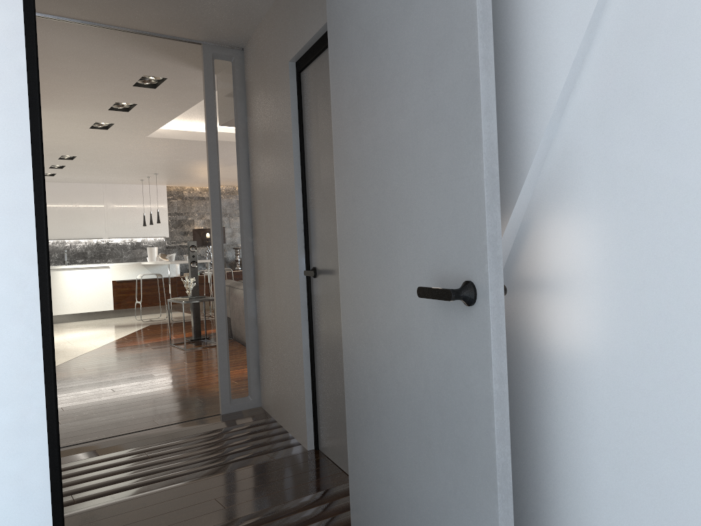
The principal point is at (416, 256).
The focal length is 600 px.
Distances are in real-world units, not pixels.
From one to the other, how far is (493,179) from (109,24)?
3.30 metres

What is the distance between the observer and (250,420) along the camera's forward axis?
3902mm

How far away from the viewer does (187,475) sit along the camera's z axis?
9.73 ft

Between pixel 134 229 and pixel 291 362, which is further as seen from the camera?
pixel 134 229

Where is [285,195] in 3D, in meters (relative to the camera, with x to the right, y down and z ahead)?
(-0.74, -0.35, 3.40)

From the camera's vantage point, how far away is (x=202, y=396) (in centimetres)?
462

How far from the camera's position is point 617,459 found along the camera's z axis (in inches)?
49.7

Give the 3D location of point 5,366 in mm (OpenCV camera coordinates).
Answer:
(-1033, 274, 1514)

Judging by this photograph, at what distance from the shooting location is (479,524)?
4.66 feet

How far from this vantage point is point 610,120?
123 cm

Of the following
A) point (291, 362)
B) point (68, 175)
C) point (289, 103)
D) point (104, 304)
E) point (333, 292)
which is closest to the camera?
point (333, 292)

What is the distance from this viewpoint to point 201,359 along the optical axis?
627 centimetres

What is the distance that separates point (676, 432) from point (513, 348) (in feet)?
1.67

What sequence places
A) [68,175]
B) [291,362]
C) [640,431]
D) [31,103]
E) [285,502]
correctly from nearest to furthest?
[640,431] → [31,103] → [285,502] → [291,362] → [68,175]

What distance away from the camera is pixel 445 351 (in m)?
1.52

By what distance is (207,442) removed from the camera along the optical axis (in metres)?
3.47

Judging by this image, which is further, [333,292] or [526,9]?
[333,292]

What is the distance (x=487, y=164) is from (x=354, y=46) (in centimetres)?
85

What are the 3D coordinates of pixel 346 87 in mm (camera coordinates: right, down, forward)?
(-234, -568, 2016)

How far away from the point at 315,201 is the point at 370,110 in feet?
4.34

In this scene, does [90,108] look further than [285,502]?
Yes

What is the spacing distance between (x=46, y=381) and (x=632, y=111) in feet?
5.19

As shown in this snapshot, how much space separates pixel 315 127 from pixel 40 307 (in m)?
1.75
